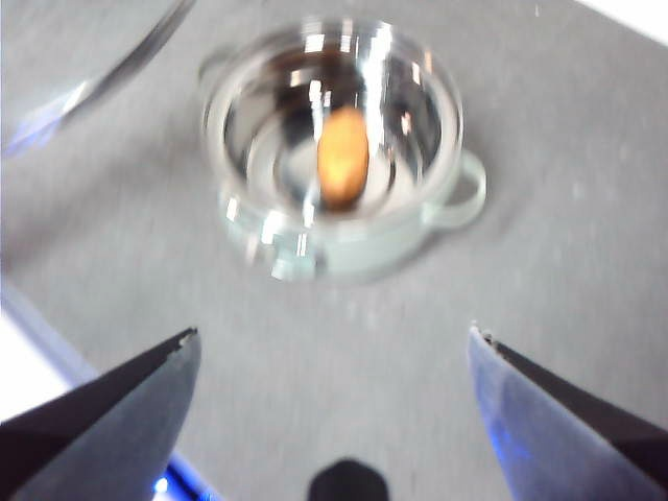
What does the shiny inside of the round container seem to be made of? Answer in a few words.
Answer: Polished metal, perhaps stainless steel
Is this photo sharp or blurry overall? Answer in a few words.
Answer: Blurry overall
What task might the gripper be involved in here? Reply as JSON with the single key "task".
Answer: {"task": "putting an orange object into a pot or bowl, or taking it out"}
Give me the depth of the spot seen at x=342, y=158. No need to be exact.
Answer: Roughly 450 millimeters from the viewpoint.
